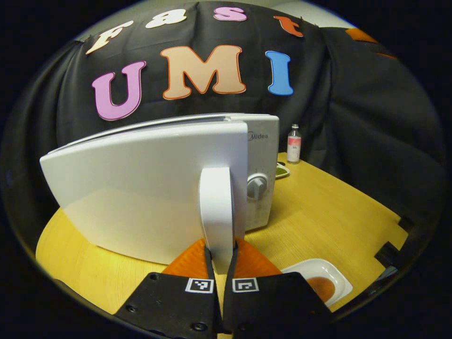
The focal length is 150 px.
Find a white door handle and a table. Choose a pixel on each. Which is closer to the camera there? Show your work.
White door handle: pixel (215, 212), depth ≈ 9.0 cm
Table: pixel (322, 212), depth ≈ 30.5 cm
Compare the depths: 9.0 < 30.5
Answer: white door handle
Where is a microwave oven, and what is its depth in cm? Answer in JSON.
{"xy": [262, 174], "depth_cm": 21.1}
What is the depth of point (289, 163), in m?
0.583
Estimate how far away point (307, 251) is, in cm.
21.1
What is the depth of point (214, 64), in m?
0.459
